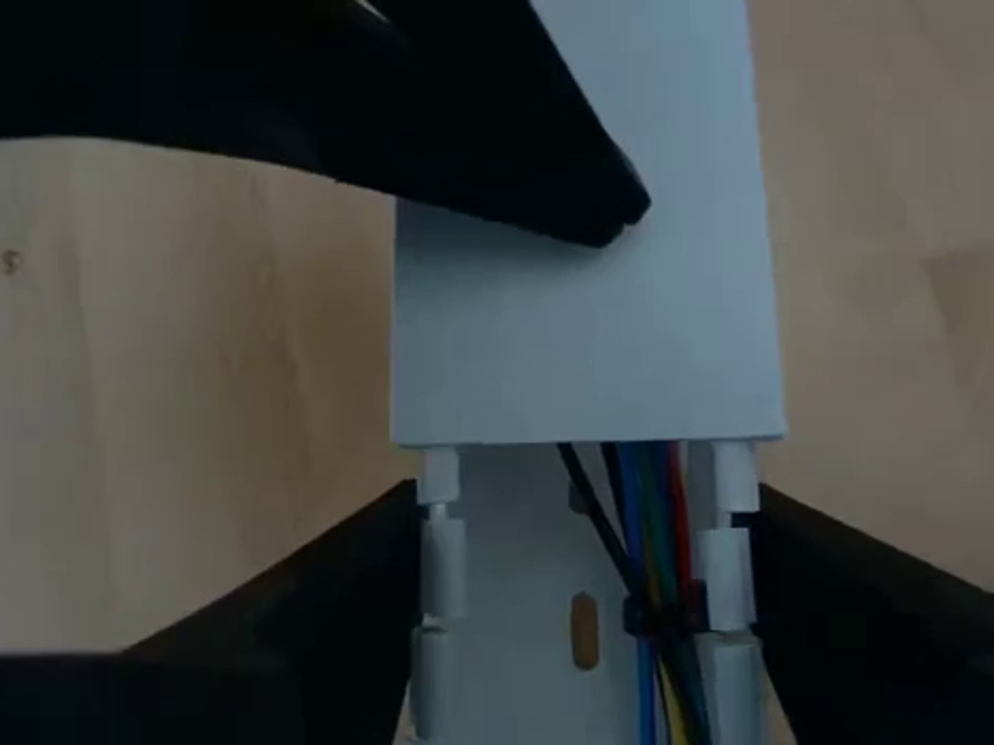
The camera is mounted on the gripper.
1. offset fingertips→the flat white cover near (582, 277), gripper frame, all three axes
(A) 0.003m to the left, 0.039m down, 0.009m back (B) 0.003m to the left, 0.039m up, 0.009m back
(B) 0.003m to the left, 0.039m up, 0.009m back
